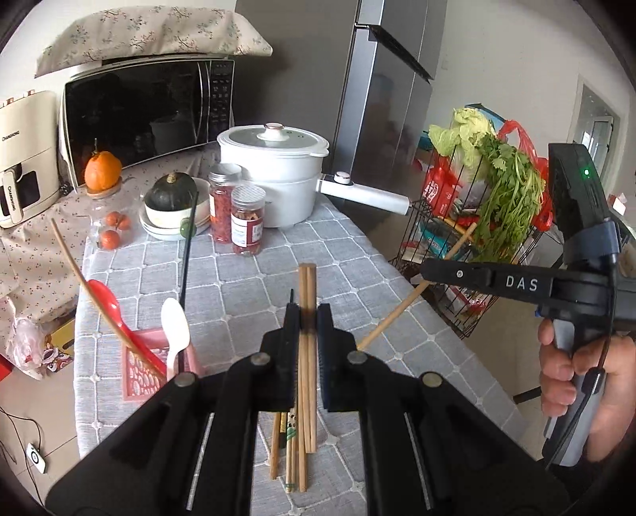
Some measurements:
The point at (156, 72) lies at roughly 14in from the camera.
The point at (512, 313) lies at roughly 40in from the camera.
The point at (242, 120) lies at roughly 32in from the camera.
The point at (480, 332) lies at roughly 36in from the camera.
The point at (305, 330) lies at roughly 5in from the camera.
The point at (481, 346) lies at roughly 33in from the camera.
